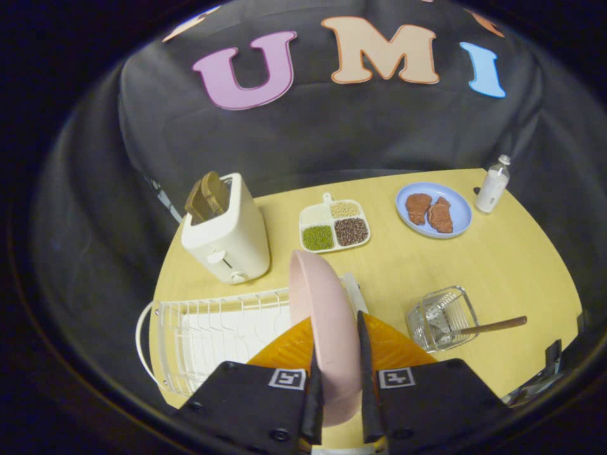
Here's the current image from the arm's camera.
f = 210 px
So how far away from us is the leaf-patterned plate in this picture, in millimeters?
Not in this picture.
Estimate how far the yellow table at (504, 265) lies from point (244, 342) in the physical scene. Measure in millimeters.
Approx. 611 mm.
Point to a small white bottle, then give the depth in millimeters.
(492, 184), 356 mm
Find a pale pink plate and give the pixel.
(322, 316)
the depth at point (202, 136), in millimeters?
Approx. 575 mm.
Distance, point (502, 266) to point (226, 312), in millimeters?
Approx. 649 mm.
